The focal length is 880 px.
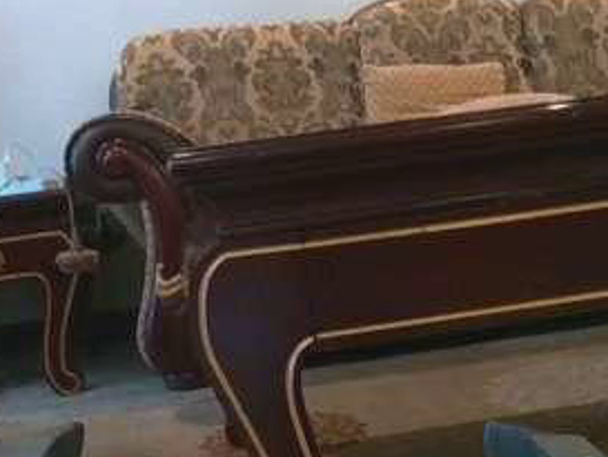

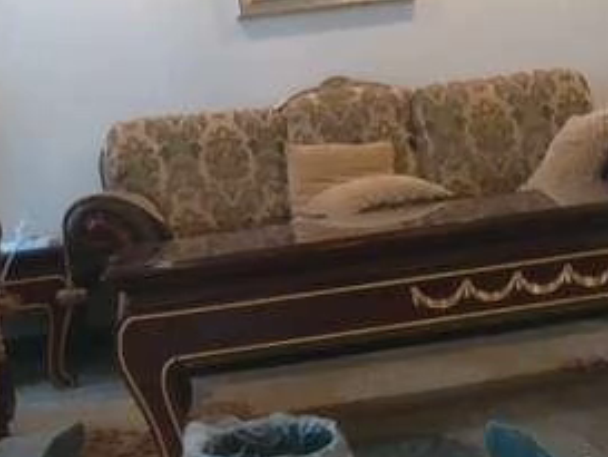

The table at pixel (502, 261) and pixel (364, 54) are 7.5ft apart.
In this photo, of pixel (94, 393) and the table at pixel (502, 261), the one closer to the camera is the table at pixel (502, 261).
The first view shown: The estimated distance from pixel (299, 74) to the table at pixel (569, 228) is 6.2ft.
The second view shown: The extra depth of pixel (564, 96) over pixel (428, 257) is 6.4ft.
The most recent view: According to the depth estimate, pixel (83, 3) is 12.5ft from the camera.
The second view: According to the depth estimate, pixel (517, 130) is 12.3ft from the camera.
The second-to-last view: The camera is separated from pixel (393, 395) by 6.0ft.
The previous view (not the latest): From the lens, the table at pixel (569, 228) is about 3.0ft away.
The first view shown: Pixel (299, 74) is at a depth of 8.9ft.
